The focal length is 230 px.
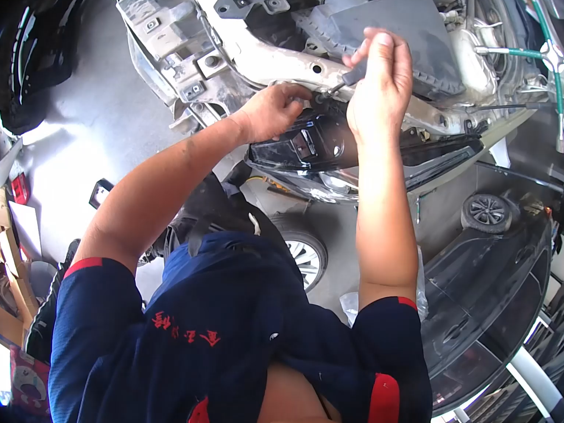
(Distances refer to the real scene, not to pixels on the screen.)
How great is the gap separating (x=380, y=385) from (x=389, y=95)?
0.275 m

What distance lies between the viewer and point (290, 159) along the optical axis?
445 millimetres

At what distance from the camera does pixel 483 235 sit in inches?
58.05

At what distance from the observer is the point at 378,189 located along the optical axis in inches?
10.44

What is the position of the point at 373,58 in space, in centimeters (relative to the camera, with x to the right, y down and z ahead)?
(9.1, -15.9, 17.8)

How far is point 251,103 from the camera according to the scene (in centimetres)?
30.0

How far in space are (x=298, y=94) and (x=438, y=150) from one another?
332 mm

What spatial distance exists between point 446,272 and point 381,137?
189.9 cm

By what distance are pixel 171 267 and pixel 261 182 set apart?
971 mm

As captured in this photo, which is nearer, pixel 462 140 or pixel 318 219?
pixel 462 140

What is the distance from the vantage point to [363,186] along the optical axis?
0.282 meters

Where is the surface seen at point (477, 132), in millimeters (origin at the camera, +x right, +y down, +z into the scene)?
(505, -213, 392)

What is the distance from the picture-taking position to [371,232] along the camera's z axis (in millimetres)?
289

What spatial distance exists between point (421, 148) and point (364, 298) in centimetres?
33.6

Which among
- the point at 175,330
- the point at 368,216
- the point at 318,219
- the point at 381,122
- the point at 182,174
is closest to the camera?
the point at 175,330

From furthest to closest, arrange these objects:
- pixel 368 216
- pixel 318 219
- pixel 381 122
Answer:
pixel 318 219 > pixel 368 216 > pixel 381 122

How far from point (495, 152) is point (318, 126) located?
3.047 m

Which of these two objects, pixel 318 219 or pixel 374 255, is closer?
pixel 374 255

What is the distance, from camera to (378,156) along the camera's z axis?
0.801 feet

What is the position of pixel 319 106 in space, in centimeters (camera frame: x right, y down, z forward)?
(6.6, -19.2, 37.7)

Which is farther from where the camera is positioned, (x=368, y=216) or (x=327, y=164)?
(x=327, y=164)

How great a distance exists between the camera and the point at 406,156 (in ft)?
1.415

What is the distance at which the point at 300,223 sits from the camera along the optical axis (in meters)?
1.544
